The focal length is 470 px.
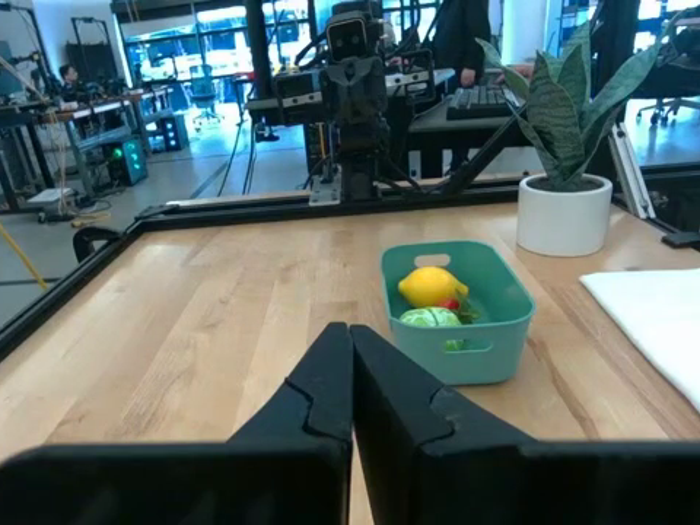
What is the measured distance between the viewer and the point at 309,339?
437mm

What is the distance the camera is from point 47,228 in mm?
3576

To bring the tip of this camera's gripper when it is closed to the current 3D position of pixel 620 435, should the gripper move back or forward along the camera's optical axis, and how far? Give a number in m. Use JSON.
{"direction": "forward", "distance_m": 0.200}

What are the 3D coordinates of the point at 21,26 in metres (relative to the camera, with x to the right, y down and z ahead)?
(-2.961, -2.124, 3.993)

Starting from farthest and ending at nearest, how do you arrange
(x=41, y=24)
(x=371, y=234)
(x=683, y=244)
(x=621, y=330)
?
(x=41, y=24)
(x=371, y=234)
(x=683, y=244)
(x=621, y=330)

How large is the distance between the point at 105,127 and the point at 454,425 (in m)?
5.07

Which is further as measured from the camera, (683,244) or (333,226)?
(333,226)

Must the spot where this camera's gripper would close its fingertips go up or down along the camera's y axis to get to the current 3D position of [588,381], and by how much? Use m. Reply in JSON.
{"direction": "down", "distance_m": 0.067}

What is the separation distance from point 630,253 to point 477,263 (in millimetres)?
230

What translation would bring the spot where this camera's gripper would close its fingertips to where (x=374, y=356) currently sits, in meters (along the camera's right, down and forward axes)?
(0.004, -0.003, -0.022)

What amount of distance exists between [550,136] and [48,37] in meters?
5.00

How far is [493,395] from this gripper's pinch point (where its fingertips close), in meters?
0.27

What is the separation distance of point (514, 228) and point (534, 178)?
0.08 metres

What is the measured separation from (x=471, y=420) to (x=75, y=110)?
467.8 cm

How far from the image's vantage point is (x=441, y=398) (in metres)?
0.07

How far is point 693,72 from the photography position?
0.97 metres

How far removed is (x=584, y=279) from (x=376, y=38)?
1.194 feet

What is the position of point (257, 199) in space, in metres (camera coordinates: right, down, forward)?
(-0.167, -0.113, 0.835)

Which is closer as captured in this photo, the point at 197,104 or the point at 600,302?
the point at 600,302

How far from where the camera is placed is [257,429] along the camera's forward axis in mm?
61

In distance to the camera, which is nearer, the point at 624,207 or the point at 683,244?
the point at 683,244

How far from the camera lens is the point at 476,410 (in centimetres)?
6.8

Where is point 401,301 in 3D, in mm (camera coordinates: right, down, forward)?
(47, 36, 451)

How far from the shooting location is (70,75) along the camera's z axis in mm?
4038

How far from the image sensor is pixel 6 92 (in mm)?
3533

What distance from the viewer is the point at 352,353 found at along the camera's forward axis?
89 mm

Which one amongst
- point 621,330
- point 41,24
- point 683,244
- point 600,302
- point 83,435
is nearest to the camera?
point 83,435
